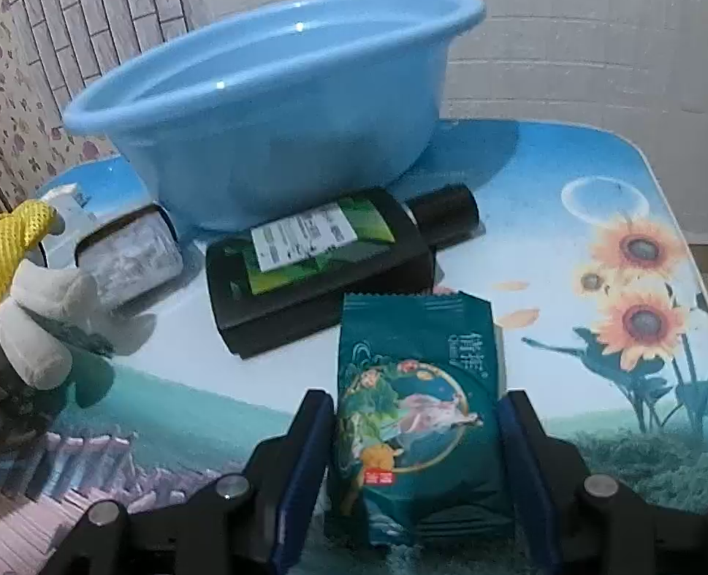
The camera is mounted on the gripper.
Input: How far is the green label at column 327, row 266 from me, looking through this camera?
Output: 17.2 cm
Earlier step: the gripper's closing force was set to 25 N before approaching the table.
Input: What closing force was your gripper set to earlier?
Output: 25 N
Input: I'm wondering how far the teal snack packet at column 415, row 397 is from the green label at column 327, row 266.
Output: 7.0 cm
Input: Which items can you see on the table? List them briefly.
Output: Blue basin, black bottle, teal packet, clear-looking container
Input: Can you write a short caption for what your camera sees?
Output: A gripper is positioned around a small packet on a colourful table with a basin and a dark bottle behind it.
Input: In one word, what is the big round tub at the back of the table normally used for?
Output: Washing
